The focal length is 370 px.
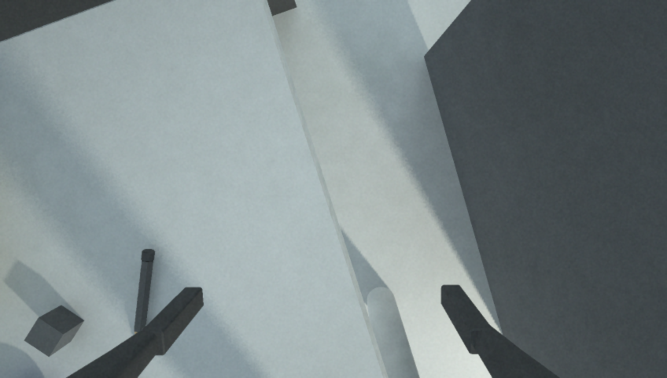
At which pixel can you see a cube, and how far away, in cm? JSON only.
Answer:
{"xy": [53, 330], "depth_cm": 31.4}

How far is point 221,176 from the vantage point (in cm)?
31.9

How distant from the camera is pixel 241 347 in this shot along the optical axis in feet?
1.104

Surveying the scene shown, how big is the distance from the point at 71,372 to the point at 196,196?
0.209m

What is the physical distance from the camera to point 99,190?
12.78 inches

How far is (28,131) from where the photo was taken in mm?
321

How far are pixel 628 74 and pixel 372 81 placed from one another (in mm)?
779

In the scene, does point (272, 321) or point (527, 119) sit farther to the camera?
point (527, 119)

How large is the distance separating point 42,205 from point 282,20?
36.57 inches

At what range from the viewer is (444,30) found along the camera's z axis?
1.078 metres

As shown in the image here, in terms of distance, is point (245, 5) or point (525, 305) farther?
point (525, 305)

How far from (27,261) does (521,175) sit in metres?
0.730

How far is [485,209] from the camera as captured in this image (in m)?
0.960

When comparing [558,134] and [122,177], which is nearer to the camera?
[122,177]

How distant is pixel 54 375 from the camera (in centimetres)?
34.7

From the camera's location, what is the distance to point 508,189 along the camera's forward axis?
770 millimetres

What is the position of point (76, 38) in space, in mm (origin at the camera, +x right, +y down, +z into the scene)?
(-217, -127, 310)

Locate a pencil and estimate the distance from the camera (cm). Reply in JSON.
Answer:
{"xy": [144, 289], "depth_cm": 32.3}

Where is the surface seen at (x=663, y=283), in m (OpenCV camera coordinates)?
(0.374, 0.107, 0.416)
